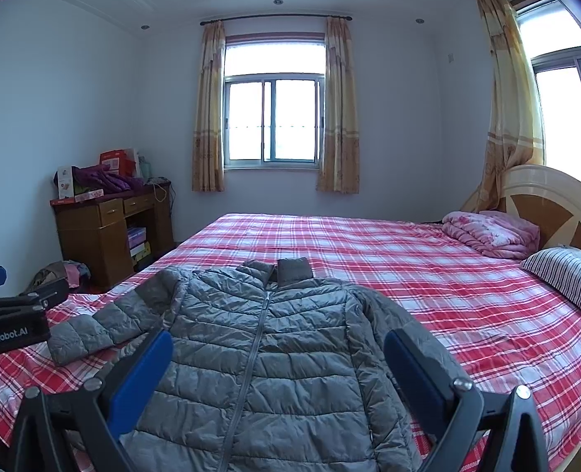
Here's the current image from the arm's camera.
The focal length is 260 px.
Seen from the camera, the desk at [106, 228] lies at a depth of 4.9 feet.
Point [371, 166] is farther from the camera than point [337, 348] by 6.3 feet.
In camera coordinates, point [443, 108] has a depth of 6.8 feet.
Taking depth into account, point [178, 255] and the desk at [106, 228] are 3.7 feet apart.
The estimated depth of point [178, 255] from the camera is 2.9 feet.
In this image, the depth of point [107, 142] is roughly 6.6 feet.
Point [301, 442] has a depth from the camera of 0.8 feet.
